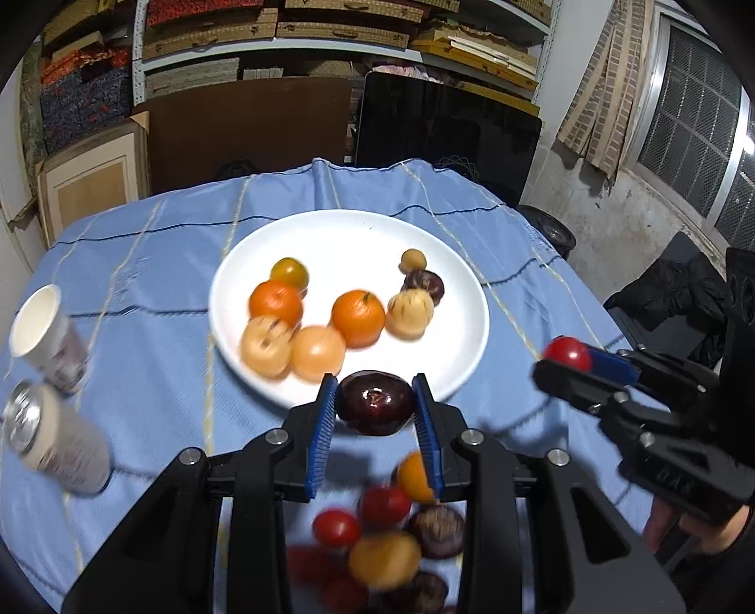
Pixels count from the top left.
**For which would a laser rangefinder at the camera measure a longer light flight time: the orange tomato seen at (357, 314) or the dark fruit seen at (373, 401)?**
the orange tomato

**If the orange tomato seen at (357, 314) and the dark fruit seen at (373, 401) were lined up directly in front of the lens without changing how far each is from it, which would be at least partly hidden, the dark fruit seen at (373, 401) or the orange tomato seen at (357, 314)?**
the orange tomato

